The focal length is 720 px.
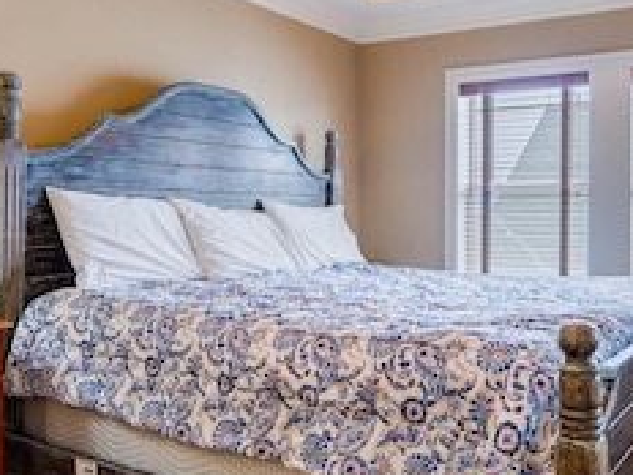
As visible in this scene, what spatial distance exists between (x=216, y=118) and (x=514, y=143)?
6.12 feet

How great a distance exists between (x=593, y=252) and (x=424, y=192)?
1.22m

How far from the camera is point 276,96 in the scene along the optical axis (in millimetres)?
4380

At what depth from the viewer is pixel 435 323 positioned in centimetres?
203

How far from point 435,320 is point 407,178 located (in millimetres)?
2842

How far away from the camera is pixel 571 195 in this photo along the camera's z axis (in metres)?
4.22

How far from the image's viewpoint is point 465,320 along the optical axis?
207 cm

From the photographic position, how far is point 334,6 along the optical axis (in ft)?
15.1

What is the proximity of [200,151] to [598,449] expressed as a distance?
2721 mm

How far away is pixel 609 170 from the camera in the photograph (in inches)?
157

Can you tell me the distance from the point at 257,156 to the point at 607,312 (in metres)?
2.39

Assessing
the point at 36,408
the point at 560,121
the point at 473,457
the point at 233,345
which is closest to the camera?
the point at 473,457

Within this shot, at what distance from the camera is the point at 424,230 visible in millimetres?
4764

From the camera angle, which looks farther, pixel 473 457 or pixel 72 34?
pixel 72 34

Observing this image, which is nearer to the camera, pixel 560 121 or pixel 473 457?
pixel 473 457

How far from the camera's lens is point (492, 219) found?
4540 millimetres

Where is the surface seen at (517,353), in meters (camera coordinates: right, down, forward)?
(0.49, 0.28, 1.66)

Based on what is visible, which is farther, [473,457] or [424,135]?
[424,135]

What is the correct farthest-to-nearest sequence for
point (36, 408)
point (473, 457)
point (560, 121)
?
point (560, 121) > point (36, 408) > point (473, 457)

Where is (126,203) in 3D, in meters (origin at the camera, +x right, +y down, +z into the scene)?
(-0.78, -0.15, 3.22)

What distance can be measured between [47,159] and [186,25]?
1.13 metres

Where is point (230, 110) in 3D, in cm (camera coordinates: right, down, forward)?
(-42, -69, 394)

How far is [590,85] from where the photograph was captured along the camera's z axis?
402cm
